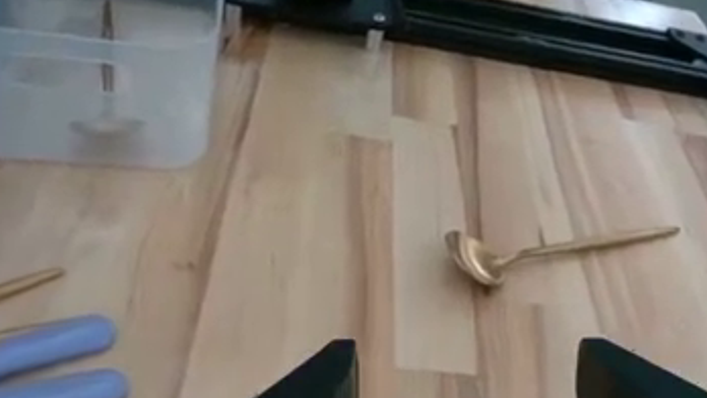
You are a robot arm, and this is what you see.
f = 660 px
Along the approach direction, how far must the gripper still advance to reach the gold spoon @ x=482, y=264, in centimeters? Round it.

Approx. 23 cm.

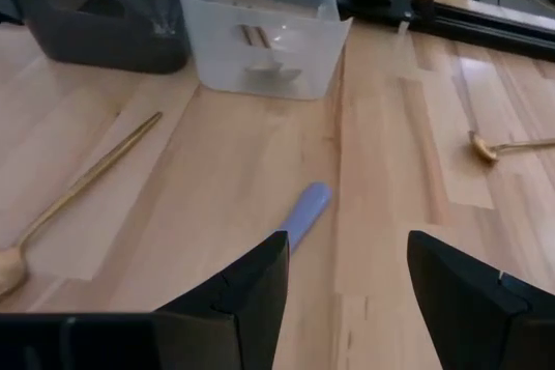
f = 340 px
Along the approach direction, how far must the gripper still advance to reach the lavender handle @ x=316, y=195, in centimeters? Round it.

Approx. 13 cm.

